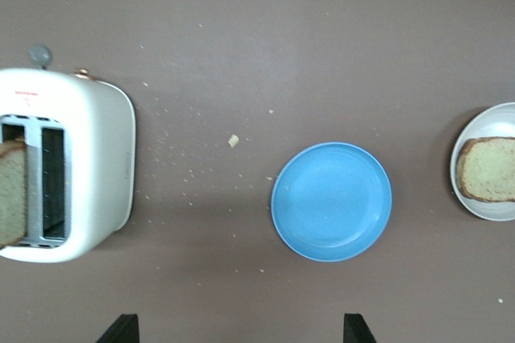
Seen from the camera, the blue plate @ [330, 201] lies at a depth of 23 inches.
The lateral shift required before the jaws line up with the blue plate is 5 inches to the right.
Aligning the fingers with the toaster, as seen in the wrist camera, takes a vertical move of 3 inches up.
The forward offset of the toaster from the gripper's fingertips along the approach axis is 9 inches.
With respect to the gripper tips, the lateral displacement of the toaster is 7 inches to the left.
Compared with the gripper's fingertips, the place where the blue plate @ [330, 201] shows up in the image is higher.
